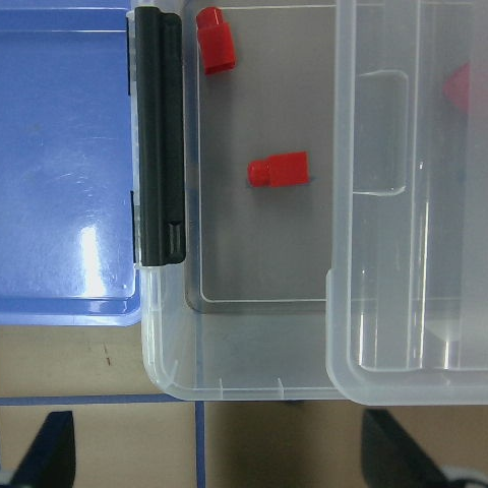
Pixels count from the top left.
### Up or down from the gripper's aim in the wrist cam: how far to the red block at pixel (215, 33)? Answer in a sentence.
To bring the jaws onto the red block at pixel (215, 33) vertically in the wrist view, the gripper should travel 23.0 centimetres up.

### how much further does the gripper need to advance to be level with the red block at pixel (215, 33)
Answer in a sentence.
Only counting the approach direction, the red block at pixel (215, 33) is forward of the fingertip plane by 31.6 centimetres.

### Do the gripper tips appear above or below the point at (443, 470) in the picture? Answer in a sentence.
In the picture, the gripper tips are above the point at (443, 470).

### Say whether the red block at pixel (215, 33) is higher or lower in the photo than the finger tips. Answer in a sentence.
In the photo, the red block at pixel (215, 33) appears higher than the finger tips.

